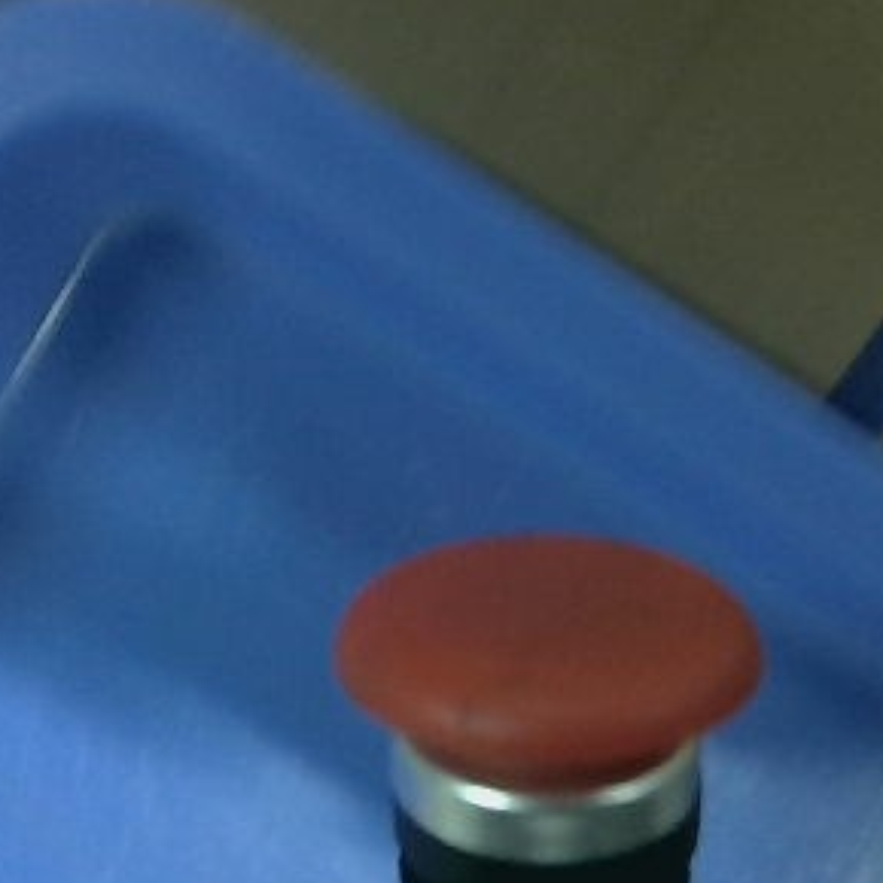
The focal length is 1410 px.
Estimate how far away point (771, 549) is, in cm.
19.2
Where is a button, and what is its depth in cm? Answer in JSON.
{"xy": [543, 665], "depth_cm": 11.8}
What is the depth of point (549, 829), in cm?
11.7
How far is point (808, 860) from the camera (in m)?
0.22
